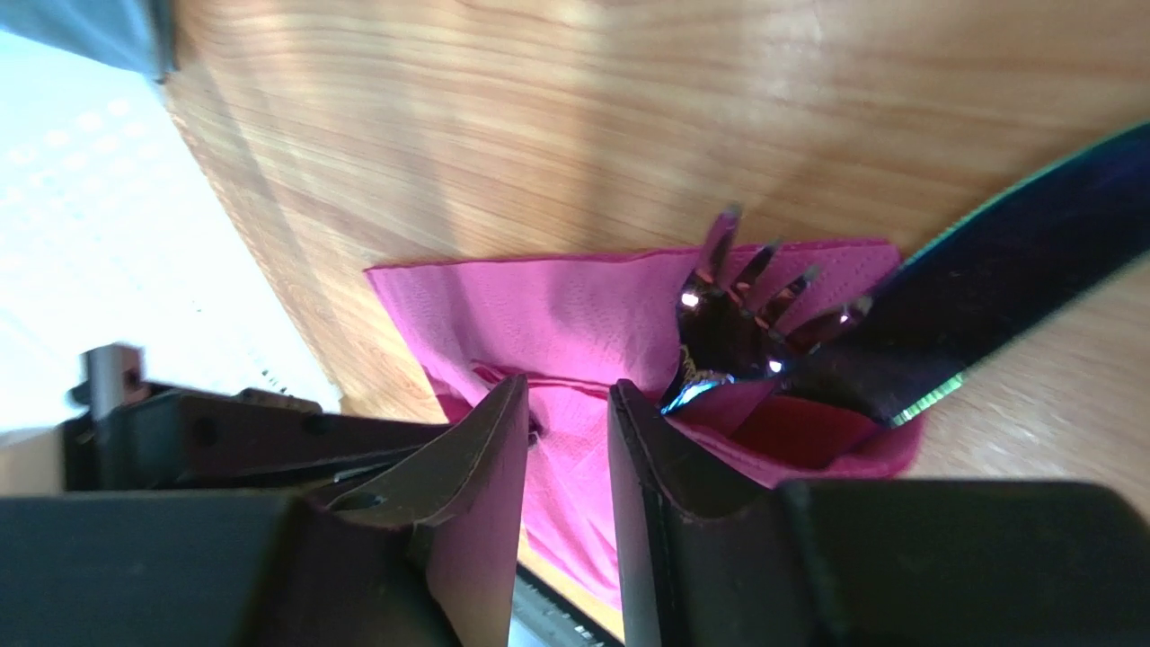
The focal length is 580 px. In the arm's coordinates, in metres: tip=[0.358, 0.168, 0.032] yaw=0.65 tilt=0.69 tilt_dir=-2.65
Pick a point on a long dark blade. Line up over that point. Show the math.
Long dark blade: at (1060, 232)
Spot straight below the gripper: (602, 352)
Gap right in the image ≈ 0.072 m
Gap up in the image ≈ 0.073 m
Image right, in the arm's axes = (cos(yaw), sin(yaw)) = (cos(0.65), sin(0.65)) = (0.796, 0.605)
Image up, in the arm's axes = (-sin(yaw), cos(yaw)) = (-0.605, 0.796)
Move = gap right * image right + gap up * image up = 0.072 * (0.796, 0.605) + 0.073 * (-0.605, 0.796) = (0.013, 0.102) m
Goal = tip + move = (0.358, 0.168) + (0.013, 0.102) = (0.371, 0.270) m
Length of the move = sqrt(0.013^2 + 0.102^2) = 0.103 m
Lined up already (within 0.02 m)? 0.103 >= 0.02, so no
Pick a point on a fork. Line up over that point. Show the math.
Fork: at (737, 349)
Spot straight below the gripper: (602, 352)
Gap right in the image ≈ 0.037 m
Gap up in the image ≈ 0.029 m
Image right, in the arm's axes = (cos(yaw), sin(yaw)) = (cos(0.65), sin(0.65)) = (0.796, 0.605)
Image up, in the arm's axes = (-sin(yaw), cos(yaw)) = (-0.605, 0.796)
Move = gap right * image right + gap up * image up = 0.037 * (0.796, 0.605) + 0.029 * (-0.605, 0.796) = (0.012, 0.045) m
Goal = tip + move = (0.358, 0.168) + (0.012, 0.045) = (0.370, 0.213) m
Length of the move = sqrt(0.012^2 + 0.045^2) = 0.047 m
Lined up already (within 0.02 m)? 0.047 >= 0.02, so no
